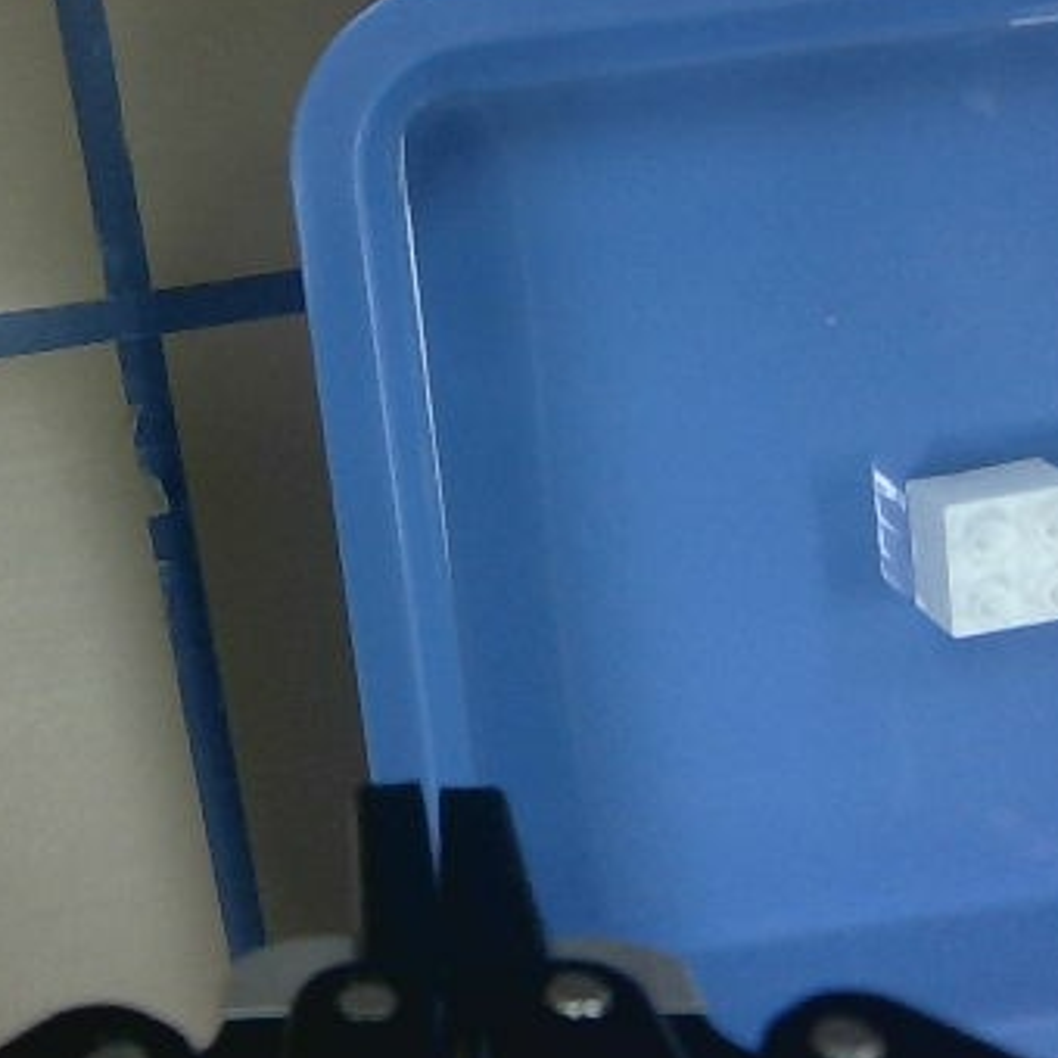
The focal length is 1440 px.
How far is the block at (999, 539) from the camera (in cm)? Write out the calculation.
Actual span ≈ 3.5 cm
Opposite edges: (992, 467), (1008, 625)
Apparent span = √((1008 − 992)² + (625 − 467)²) = 159 px
Distance from the camera = focal length × actual span / apparent span = 1440 × 3.5 / 159 = 31.7 cm
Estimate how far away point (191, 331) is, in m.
0.320
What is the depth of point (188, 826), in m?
0.347
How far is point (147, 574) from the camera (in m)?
0.332
